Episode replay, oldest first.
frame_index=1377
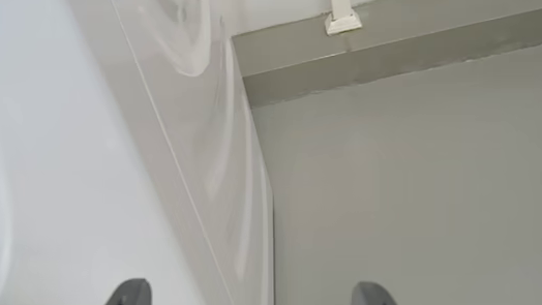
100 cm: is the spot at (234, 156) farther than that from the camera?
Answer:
No.
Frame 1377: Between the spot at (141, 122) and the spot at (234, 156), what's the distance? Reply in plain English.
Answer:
From the spot at (141, 122) to the spot at (234, 156) it is 23.5 cm.
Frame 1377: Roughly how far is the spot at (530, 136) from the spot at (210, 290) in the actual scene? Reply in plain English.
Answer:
In the real scene, the spot at (530, 136) and the spot at (210, 290) are separated by 59.2 cm, point to point.
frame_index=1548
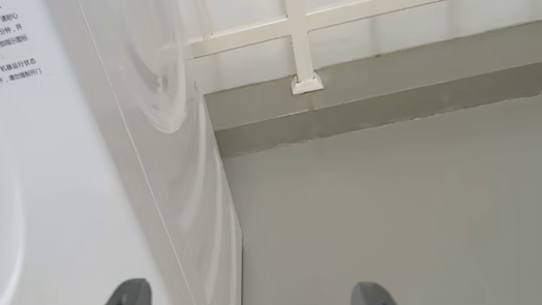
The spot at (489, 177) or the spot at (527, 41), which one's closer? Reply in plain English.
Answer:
In this photo, of the spot at (527, 41) and the spot at (489, 177), the one closer to the camera is the spot at (489, 177).
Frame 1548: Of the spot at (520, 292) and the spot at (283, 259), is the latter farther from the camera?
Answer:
Yes.
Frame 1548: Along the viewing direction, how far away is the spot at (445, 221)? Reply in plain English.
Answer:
The depth of the spot at (445, 221) is 77.2 cm.
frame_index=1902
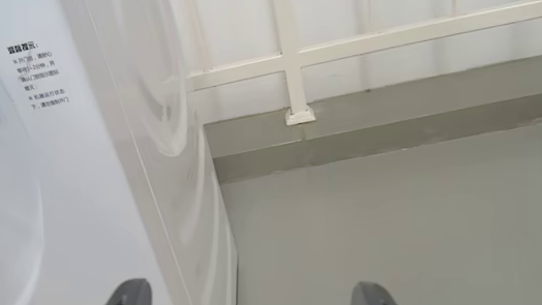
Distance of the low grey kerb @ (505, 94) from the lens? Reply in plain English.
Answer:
Seen from the camera, the low grey kerb @ (505, 94) lies at a depth of 112.6 cm.
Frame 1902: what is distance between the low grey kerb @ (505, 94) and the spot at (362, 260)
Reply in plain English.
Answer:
As the crow flies, the low grey kerb @ (505, 94) to the spot at (362, 260) is 56.0 cm.
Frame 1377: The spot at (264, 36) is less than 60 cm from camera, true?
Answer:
No.
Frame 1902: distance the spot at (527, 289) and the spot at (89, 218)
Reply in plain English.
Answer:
The distance separating the spot at (527, 289) and the spot at (89, 218) is roughly 57.9 cm.
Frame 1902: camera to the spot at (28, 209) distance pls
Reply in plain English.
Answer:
The distance from the camera to the spot at (28, 209) is 40.1 cm.
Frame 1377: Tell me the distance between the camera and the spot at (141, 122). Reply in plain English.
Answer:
The range from the camera to the spot at (141, 122) is 27.0 cm.
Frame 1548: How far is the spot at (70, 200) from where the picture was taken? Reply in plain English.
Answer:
The z-distance from the camera to the spot at (70, 200) is 33.8 cm.
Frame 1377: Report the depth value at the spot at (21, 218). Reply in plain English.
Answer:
The photo places the spot at (21, 218) at a depth of 27.8 cm.
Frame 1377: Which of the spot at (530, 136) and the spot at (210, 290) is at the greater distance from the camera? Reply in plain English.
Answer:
Looking at the spot at (530, 136) and the spot at (210, 290), the one further back is the spot at (530, 136).
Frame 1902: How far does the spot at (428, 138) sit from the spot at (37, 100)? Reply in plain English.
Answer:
A string stretched from the spot at (37, 100) to the spot at (428, 138) would measure 96.4 cm.
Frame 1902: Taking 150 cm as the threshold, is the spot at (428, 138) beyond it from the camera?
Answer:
No.
